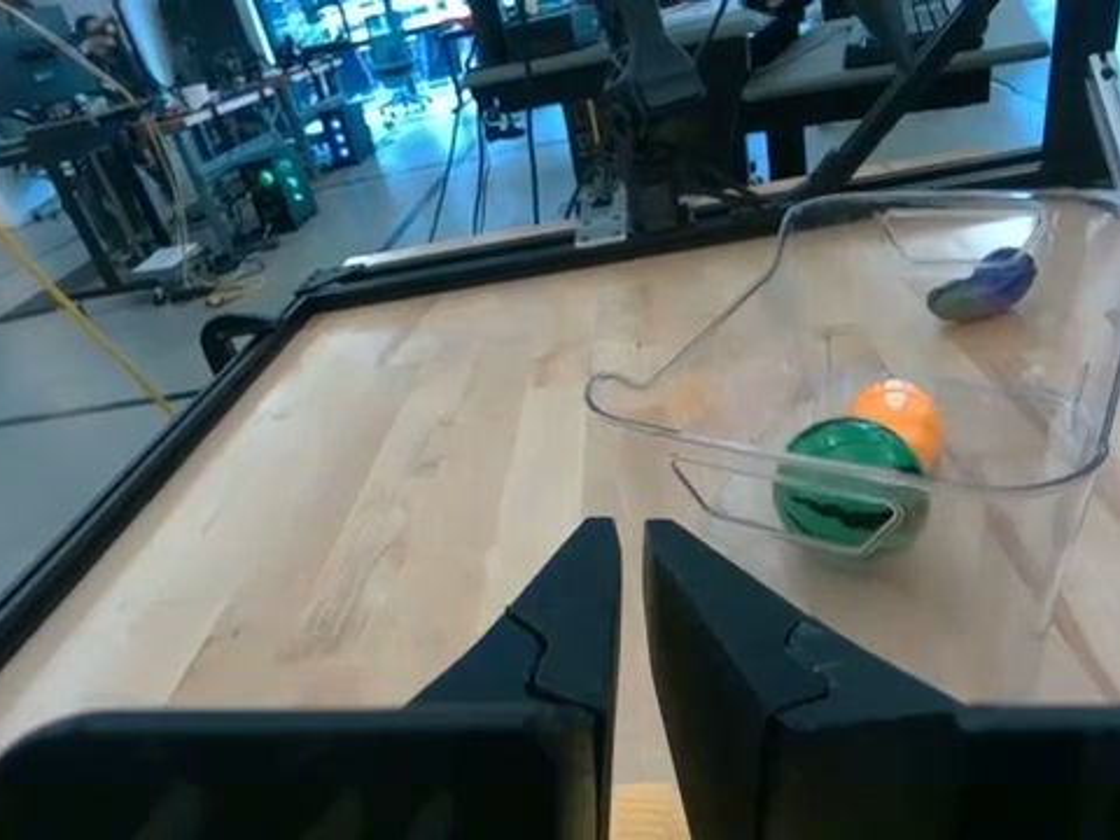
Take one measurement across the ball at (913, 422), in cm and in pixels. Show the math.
Actual size: about 4.6 cm
Endpoints: (865, 387), (943, 443)
Size in the image = sqrt((943 - 865)^2 + (443 - 387)^2) = 96 px
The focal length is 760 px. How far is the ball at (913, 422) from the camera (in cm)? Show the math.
Depth = focal length * actual size / size in the image = 760 * 4.6 / 96 = 36.4 cm
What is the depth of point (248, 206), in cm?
412.5
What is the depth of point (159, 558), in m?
0.448
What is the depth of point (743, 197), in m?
0.739
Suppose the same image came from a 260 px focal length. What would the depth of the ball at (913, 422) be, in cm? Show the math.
Depth = focal length * actual size / size in the image = 260 * 4.6 / 96 = 12.5 cm
